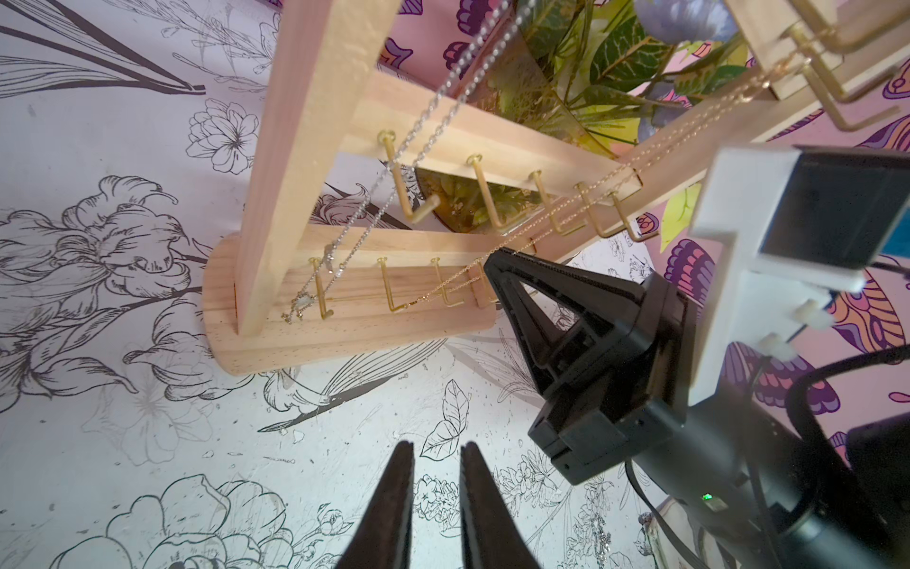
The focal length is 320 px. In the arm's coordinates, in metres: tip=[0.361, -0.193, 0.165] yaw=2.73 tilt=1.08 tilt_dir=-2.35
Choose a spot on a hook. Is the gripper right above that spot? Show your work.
Hook: at (386, 137)
Where the gripper would land: (308, 462)
Offset right in the picture ≈ -0.035 m (measured in the arm's xy plane; from this camera angle, the point appears right of the landing spot)
Offset up in the picture ≈ 0.086 m
Picture right, in the arm's axes = (cos(yaw), sin(yaw)) = (cos(2.73), sin(2.73)) = (-0.916, 0.400)
Picture up, in the arm's axes = (-sin(yaw), cos(yaw)) = (-0.400, -0.916)
Move = offset right × picture right + offset up × picture up = -0.035 × (-0.916, 0.400) + 0.086 × (-0.400, -0.916) = (-0.002, -0.093) m
New position = tip + move = (0.361, -0.193) + (-0.002, -0.093) = (0.359, -0.286) m
Distance to move = √((-0.002)² + (-0.093)²) = 0.093 m
Lined up (within 0.02 m)? 0.093 ≥ 0.02, so no
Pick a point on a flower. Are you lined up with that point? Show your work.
Flower: at (222, 129)
Where the gripper would land: (308, 462)
Offset right in the picture ≈ -0.108 m
Offset up in the picture ≈ 0.218 m
Picture right, in the arm's axes = (cos(yaw), sin(yaw)) = (cos(2.73), sin(2.73)) = (-0.916, 0.400)
Picture up, in the arm's axes = (-sin(yaw), cos(yaw)) = (-0.400, -0.916)
Move = offset right × picture right + offset up × picture up = -0.108 × (-0.916, 0.400) + 0.218 × (-0.400, -0.916) = (0.012, -0.243) m
New position = tip + move = (0.361, -0.193) + (0.012, -0.243) = (0.373, -0.436) m
Distance to move = √(0.012² + (-0.243)²) = 0.243 m
Lined up (within 0.02 m)? 0.243 ≥ 0.02, so no
